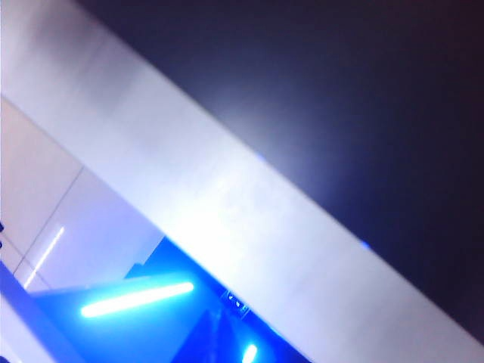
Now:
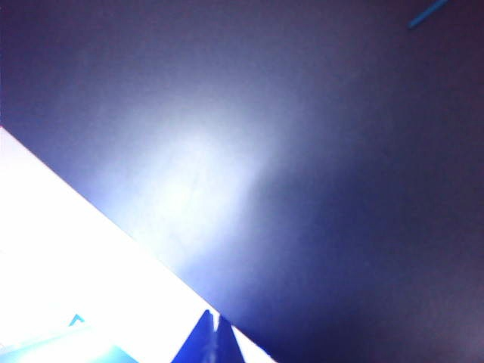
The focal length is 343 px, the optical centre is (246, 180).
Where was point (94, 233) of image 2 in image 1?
[187, 163]
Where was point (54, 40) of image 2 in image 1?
out of view
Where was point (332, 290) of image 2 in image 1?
[412, 178]
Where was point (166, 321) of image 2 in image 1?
[245, 238]
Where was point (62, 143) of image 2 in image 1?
[197, 63]
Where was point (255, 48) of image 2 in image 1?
out of view
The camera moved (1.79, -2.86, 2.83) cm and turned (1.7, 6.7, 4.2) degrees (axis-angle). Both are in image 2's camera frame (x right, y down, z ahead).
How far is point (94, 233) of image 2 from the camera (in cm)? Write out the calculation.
Match in image 1: (187, 163)
Lens distortion: small
Without the rotation = (187, 163) rotated by (-1.7, -6.7, -4.2) degrees = (144, 179)
Parallax in y = 179 - 233 = -54 px
Pixels from centre = 179 - 180 = -1 px
Depth = (focal length * move down - pixels from centre * move ahead) / parallax = (343 * (-2.86) - (-1) * 2.83) / (-54) = (-980.98 - (-2.83)) / (-54) = -978.15 / (-54) = 18.1 cm
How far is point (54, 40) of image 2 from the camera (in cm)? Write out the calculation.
Match in image 1: out of view, so can't triangulate
Estimated depth: about 10.8 cm
